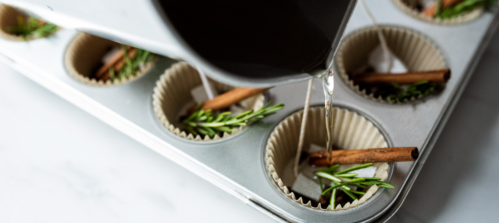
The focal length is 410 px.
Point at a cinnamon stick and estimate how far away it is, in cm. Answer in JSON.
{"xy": [364, 156], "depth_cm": 21.1}
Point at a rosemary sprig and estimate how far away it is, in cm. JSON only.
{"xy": [224, 120], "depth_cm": 23.9}
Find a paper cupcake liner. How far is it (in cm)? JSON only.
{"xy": [317, 135], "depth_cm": 25.3}
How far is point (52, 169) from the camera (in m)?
0.252
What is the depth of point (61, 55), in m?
0.273
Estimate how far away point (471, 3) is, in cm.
27.4
